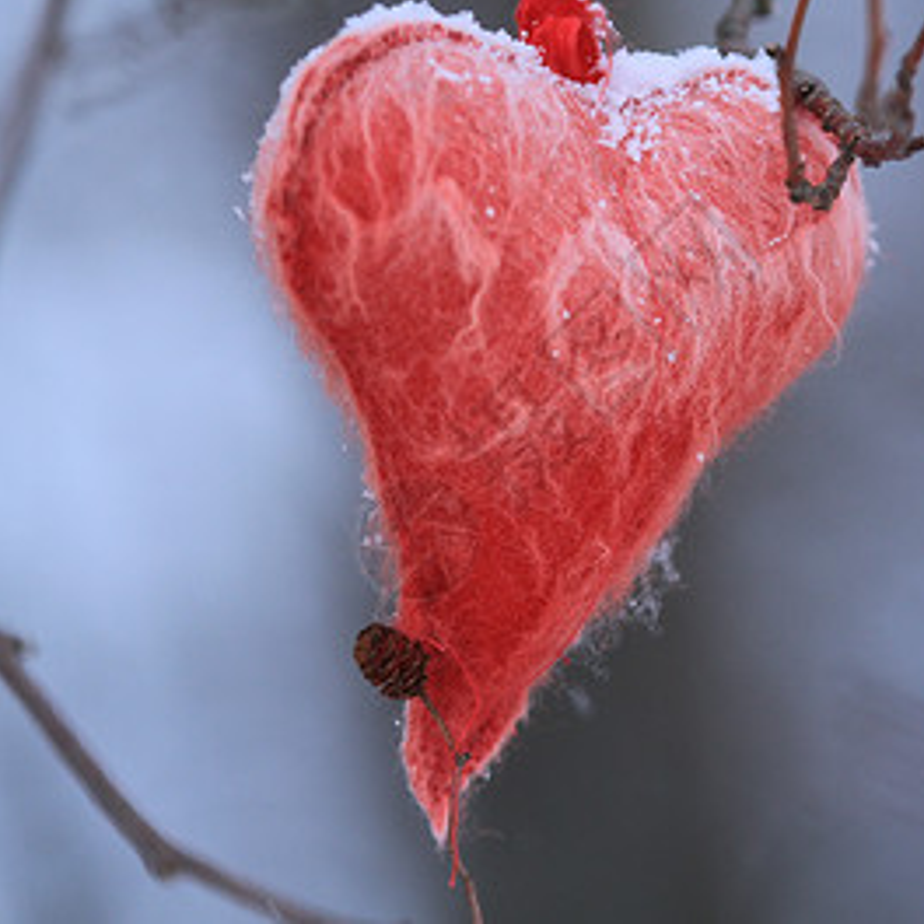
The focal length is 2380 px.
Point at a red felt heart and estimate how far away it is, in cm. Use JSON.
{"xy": [540, 323], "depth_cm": 36.0}
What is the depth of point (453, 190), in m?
0.35
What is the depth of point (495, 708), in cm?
39.5
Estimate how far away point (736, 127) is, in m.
0.38
